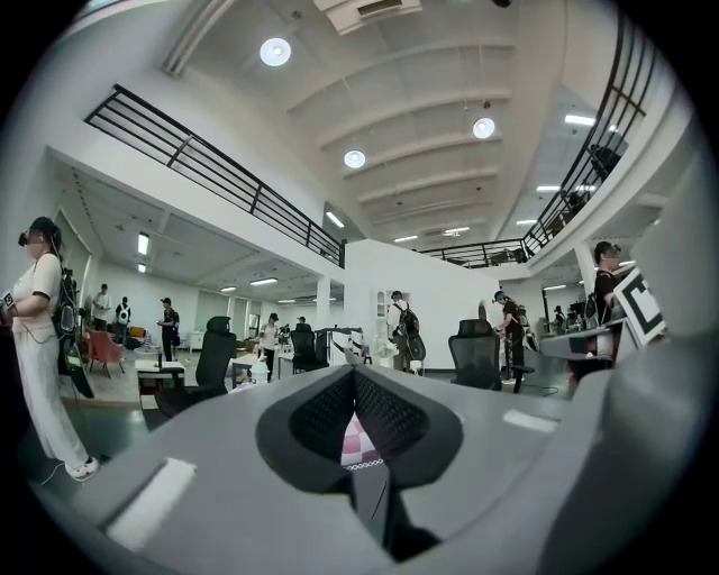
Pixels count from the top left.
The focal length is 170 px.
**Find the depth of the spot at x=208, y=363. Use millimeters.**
1133 millimeters

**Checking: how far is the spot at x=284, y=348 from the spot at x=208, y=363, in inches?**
81.7 inches

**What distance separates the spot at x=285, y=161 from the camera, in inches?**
132.3 inches

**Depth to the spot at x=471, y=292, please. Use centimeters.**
333.5 centimeters

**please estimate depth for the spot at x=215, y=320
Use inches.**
52.5 inches

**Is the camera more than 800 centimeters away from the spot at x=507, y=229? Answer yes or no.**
No

